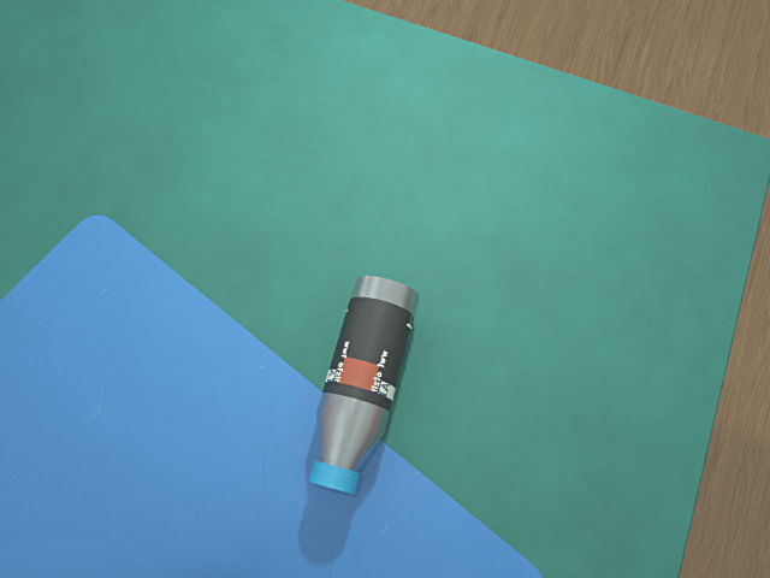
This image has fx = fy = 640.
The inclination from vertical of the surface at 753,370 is 90°.
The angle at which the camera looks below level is 73°.
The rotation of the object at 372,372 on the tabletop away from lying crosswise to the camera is 75°.
